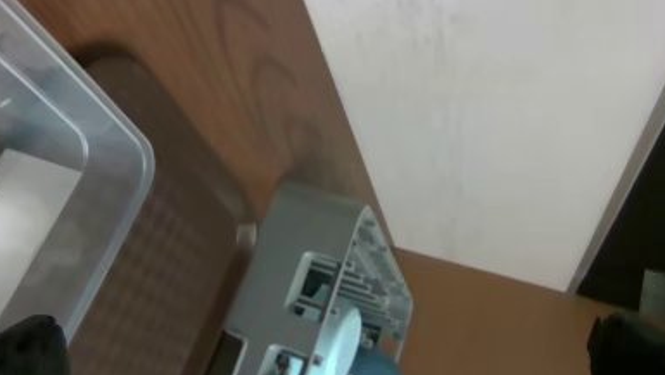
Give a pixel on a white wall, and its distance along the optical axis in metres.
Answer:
[512,38], 0.531 metres

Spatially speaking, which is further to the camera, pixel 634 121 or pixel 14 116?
pixel 634 121

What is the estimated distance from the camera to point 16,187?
26.3cm

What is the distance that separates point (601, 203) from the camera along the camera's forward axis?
772mm

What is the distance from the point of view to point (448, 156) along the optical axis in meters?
0.79

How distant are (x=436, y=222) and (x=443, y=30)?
53.5cm

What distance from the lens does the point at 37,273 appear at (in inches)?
9.64

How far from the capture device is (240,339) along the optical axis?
552mm

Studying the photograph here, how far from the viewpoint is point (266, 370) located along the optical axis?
0.54 metres

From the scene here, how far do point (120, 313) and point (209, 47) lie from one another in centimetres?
21.4

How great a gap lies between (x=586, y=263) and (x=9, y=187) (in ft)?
3.13

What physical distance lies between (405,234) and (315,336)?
2.050ft

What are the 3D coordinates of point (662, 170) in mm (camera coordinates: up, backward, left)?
(22, -684, -401)

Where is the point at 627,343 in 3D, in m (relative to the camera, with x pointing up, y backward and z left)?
(-0.024, -0.088, -0.045)

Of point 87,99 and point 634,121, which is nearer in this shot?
point 87,99

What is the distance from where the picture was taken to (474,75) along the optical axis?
603 mm

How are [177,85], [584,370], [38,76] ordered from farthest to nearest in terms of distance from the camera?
[584,370], [177,85], [38,76]

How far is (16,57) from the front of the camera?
0.20 m
